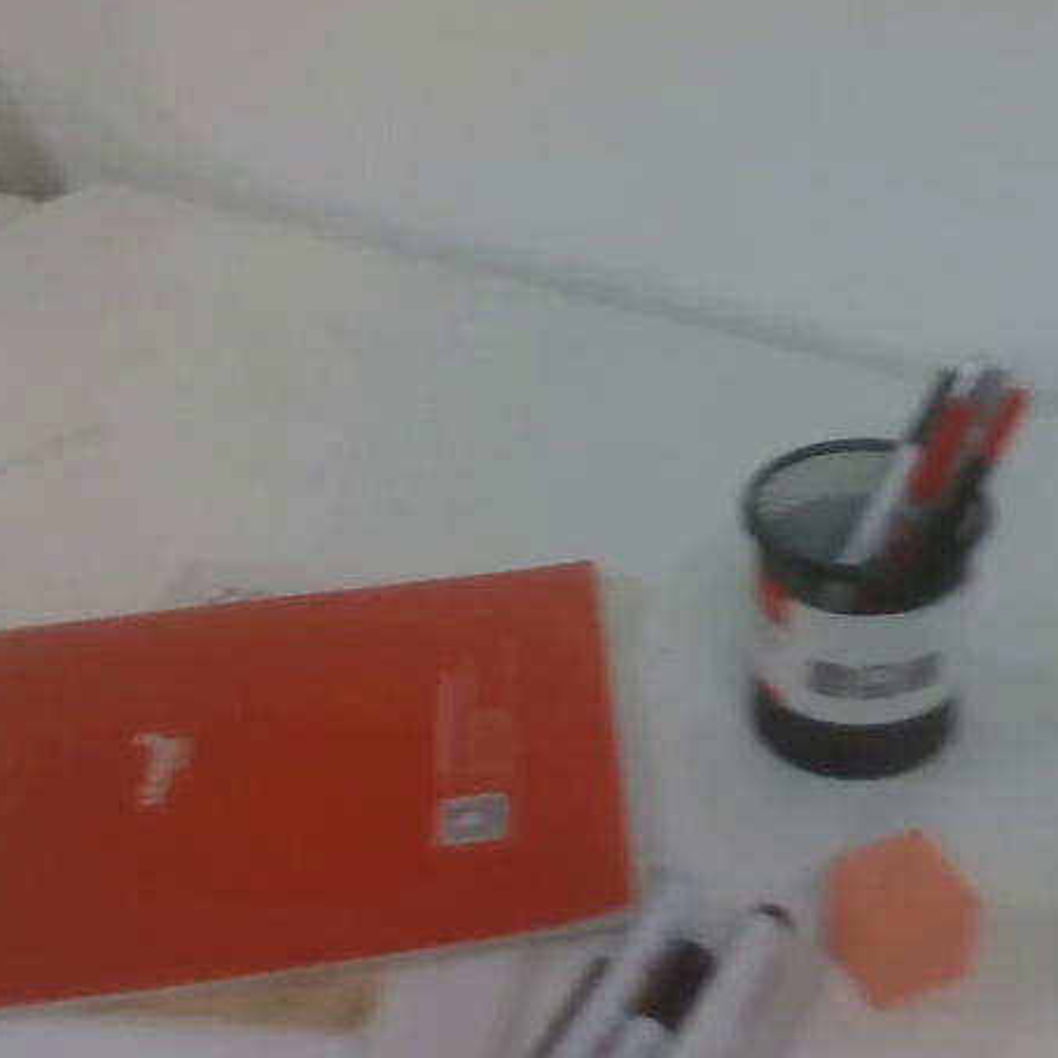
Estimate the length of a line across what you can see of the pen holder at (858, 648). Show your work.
True size ≈ 13.0 cm
Edge pixels: (867, 440), (867, 776)
Size in pixels = 776 − 440 = 336 px
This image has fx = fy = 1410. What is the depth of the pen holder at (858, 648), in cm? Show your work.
Distance = focal length × true size ÷ size in pixels = 1410 × 13.0 ÷ 336 = 54.6 cm
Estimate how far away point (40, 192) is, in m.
1.128
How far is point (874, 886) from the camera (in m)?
0.454
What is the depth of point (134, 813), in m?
0.521
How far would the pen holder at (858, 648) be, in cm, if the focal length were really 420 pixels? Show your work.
Distance = focal length × true size ÷ size in pixels = 420 × 13.0 ÷ 336 = 16.2 cm
